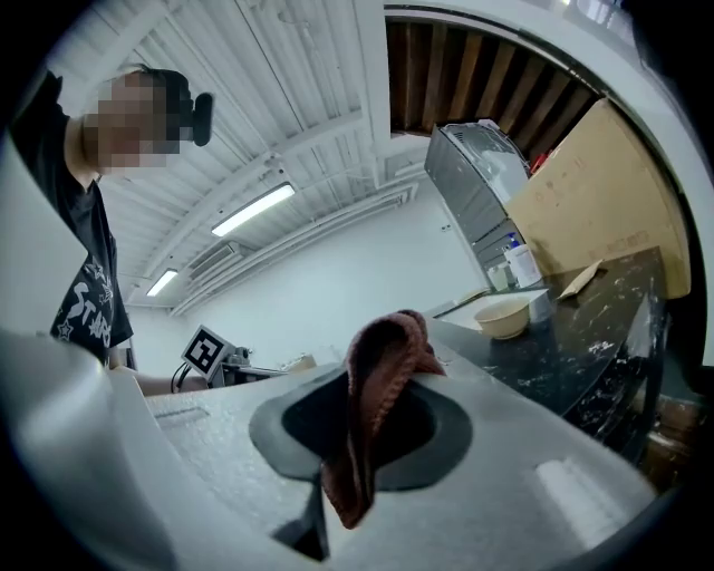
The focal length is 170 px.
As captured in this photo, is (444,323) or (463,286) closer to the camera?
(444,323)

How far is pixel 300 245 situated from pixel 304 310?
1.18m

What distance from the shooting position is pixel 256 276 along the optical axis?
3.13m

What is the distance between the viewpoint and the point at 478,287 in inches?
99.53

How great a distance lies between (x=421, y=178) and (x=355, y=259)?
1769mm

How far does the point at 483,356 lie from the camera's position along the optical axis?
0.25m

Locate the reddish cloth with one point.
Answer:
(378, 373)

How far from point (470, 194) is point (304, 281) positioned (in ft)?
8.99

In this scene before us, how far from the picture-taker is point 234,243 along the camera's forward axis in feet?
8.37

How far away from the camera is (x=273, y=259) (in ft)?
9.99

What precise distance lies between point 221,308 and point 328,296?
2.63 meters

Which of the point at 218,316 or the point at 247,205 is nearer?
the point at 247,205

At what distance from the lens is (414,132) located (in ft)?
5.20

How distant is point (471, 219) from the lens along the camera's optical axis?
3.607 feet

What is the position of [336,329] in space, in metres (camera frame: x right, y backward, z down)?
(-0.395, -2.772, 0.813)

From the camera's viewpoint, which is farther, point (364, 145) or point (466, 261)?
point (466, 261)

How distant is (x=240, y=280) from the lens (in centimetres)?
310.8

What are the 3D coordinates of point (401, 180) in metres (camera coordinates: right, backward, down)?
(0.630, -2.326, -1.551)
